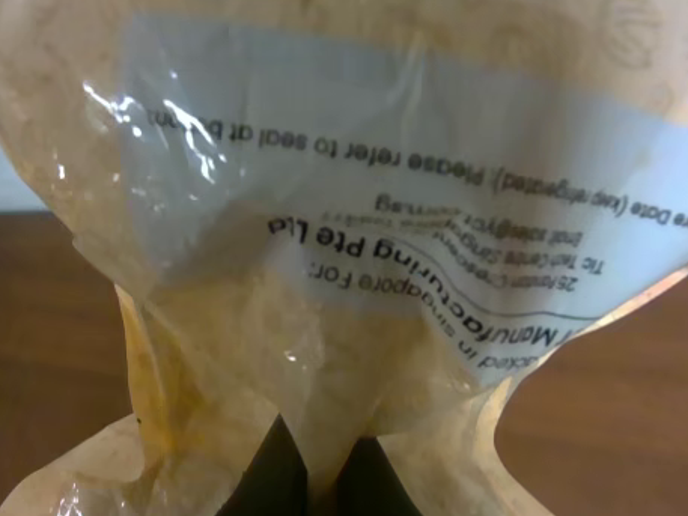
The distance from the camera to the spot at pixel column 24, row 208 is 505mm.
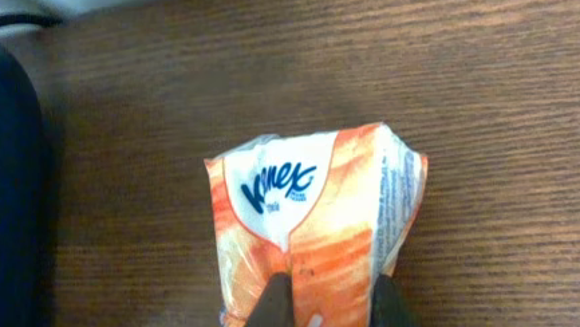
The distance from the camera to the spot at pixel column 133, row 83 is 153mm.
